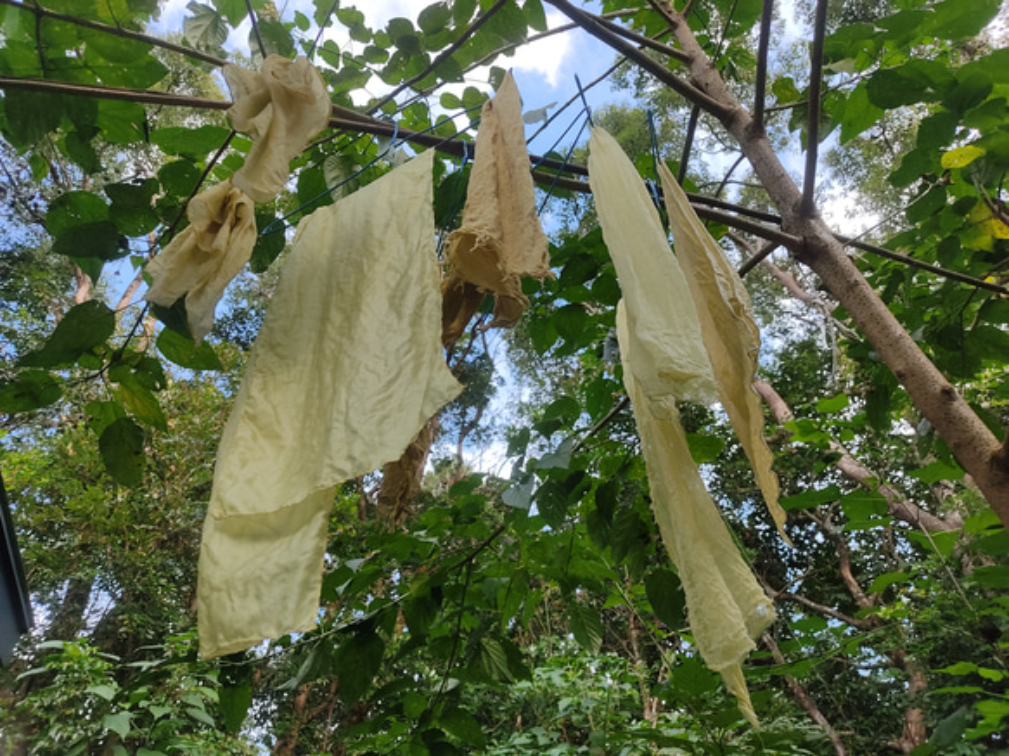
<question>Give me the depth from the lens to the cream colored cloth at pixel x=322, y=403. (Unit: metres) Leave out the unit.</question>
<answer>0.807</answer>
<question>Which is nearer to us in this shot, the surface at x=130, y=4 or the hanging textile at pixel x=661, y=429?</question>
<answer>hanging textile at pixel x=661, y=429</answer>
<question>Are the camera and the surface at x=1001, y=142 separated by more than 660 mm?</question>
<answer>yes</answer>
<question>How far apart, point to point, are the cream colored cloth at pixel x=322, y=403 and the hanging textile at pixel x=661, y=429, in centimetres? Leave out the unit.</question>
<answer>39.4</answer>
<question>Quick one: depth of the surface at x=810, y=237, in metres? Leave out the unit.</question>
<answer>1.176</answer>
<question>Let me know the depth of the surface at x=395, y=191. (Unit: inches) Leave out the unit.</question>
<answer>36.7</answer>
